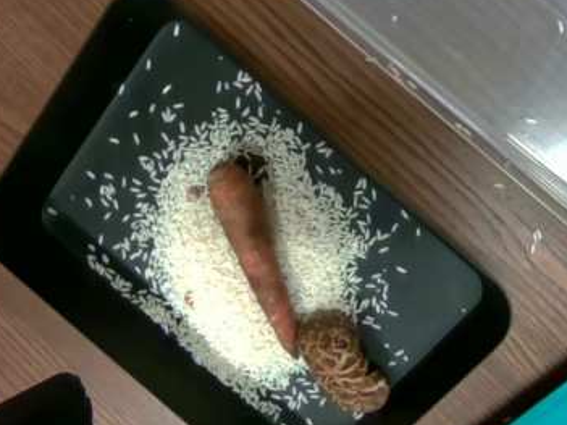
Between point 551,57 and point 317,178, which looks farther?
point 317,178

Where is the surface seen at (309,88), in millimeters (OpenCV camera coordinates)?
(15, -71, 303)

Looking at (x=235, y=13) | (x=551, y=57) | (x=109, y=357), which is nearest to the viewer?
(x=551, y=57)

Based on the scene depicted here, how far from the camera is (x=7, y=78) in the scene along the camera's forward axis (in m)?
0.350

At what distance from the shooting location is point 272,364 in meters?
0.338

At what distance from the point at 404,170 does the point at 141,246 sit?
0.174m

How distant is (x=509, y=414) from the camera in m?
0.310

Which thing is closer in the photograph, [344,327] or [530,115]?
[530,115]

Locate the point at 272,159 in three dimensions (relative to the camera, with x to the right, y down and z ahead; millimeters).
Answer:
(-6, -31, 314)

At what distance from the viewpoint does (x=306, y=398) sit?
33.7cm

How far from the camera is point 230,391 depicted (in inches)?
13.80

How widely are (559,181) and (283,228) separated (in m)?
0.160

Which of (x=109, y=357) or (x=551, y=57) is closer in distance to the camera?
(x=551, y=57)

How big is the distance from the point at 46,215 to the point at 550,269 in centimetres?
31.9

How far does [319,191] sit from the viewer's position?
311mm

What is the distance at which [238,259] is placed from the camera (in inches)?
12.30

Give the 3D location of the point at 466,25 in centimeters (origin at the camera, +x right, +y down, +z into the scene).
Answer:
(9.8, -10.0, 27.2)

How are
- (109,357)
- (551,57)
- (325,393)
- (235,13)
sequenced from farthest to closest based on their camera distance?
(109,357)
(325,393)
(235,13)
(551,57)

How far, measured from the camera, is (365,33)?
285mm

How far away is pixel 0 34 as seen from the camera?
1.133ft

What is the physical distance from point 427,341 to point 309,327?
7.2 cm

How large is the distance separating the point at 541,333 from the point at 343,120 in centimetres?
17.2
